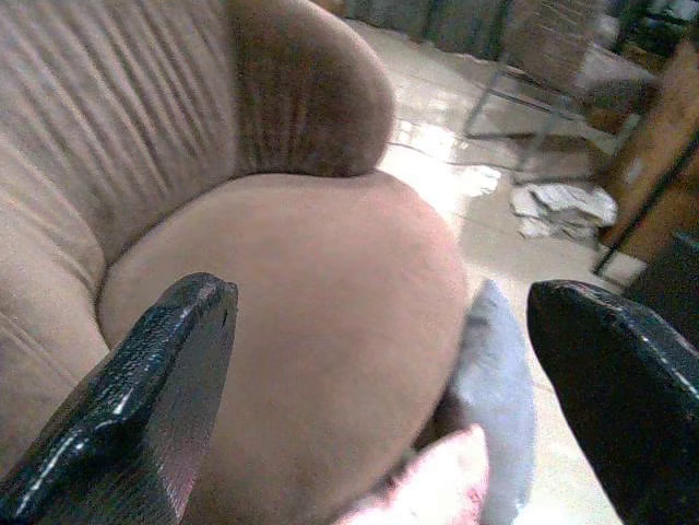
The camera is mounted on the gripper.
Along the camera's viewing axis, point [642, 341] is 7 cm out.
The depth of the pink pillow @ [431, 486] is 40 cm.
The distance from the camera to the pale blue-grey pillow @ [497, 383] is 49 cm.
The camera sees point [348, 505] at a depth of 39 cm.
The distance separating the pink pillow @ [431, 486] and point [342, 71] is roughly 53 cm.
